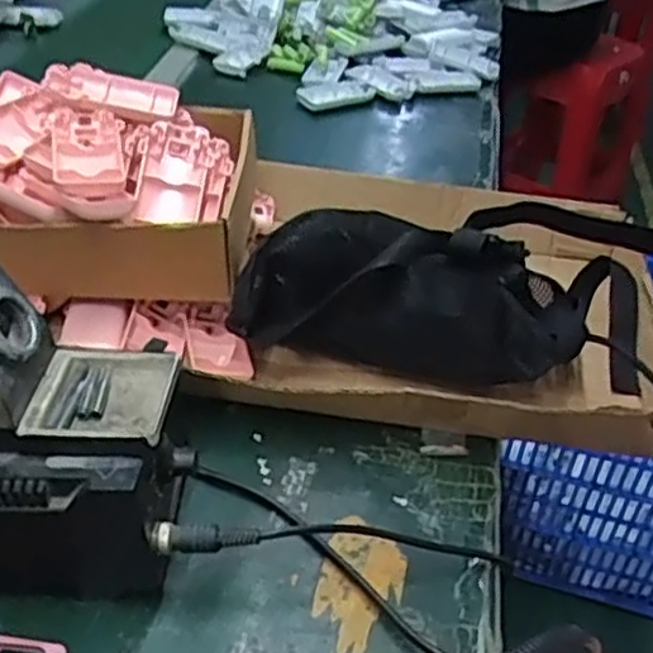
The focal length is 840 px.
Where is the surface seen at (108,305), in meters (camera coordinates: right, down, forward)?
(-0.163, -0.015, 0.640)

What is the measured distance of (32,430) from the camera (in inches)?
16.76

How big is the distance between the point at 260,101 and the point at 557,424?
2.298ft

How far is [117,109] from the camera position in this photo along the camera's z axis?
644 millimetres

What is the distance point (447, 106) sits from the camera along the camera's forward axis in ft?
3.606

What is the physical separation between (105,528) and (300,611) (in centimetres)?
12.0

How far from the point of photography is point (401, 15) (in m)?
1.262

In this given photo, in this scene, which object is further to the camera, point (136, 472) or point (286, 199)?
point (286, 199)

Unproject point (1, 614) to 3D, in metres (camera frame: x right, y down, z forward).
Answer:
(-0.178, 0.158, 0.454)

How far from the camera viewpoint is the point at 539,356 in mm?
594

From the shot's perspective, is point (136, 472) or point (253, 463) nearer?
point (136, 472)

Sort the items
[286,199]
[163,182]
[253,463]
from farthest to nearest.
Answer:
[286,199] > [163,182] > [253,463]

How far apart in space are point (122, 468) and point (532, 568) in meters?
1.082

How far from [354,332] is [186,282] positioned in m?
0.128

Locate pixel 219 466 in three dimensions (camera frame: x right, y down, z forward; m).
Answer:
(-0.071, 0.093, 0.552)

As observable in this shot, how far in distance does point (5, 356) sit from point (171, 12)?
971 mm

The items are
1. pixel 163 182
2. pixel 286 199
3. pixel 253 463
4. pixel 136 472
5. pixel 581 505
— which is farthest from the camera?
pixel 581 505

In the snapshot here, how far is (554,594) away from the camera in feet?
4.449

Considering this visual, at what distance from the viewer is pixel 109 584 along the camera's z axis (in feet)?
1.514

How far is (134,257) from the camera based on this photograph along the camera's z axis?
605mm

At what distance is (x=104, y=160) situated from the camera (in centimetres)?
60.6

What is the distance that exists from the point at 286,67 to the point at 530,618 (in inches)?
36.24

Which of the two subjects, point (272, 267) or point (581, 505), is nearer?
point (272, 267)
